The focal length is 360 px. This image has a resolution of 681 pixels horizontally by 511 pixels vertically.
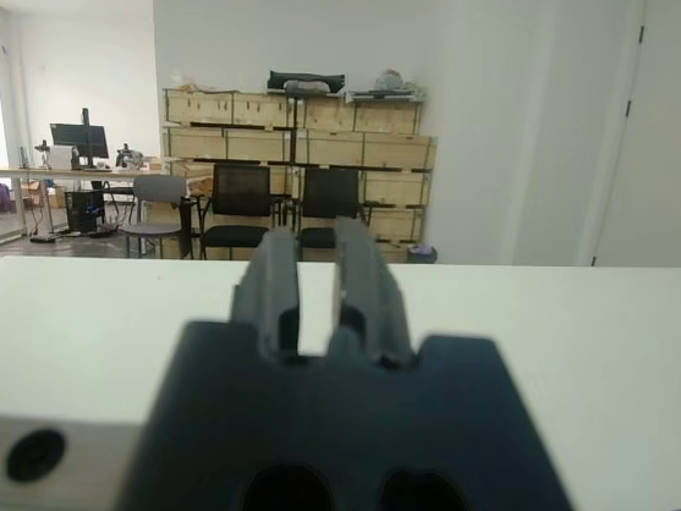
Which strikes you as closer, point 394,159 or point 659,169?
point 659,169

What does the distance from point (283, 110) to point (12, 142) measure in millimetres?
3723

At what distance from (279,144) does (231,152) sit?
1.289 ft

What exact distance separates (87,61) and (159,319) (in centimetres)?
506.1

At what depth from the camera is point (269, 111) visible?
9.196ft

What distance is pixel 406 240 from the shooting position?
118.81 inches

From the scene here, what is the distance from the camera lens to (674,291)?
634 mm

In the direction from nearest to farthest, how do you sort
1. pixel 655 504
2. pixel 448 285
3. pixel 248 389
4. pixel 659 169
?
1. pixel 248 389
2. pixel 655 504
3. pixel 448 285
4. pixel 659 169

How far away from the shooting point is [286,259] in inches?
3.59

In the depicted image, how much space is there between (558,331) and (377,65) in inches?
114.06

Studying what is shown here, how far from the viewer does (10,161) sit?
4060 millimetres

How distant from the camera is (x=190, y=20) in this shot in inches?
105.59

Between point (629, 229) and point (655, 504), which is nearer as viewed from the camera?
point (655, 504)

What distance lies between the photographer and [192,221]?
2.378 metres

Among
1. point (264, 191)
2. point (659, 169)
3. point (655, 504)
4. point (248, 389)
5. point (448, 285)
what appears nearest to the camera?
point (248, 389)

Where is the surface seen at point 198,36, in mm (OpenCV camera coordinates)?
(-1090, -1689, 2731)

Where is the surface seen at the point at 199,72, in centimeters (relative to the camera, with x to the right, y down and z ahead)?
(-111.0, -144.4, 280.5)

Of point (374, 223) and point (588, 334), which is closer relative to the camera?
point (588, 334)

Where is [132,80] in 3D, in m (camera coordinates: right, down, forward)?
(-2.400, -2.030, 4.044)

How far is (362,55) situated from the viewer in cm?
285.3

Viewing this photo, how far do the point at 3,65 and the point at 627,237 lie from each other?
6.227m

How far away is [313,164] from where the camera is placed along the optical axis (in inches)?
114.80

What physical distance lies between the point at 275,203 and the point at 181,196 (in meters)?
0.807
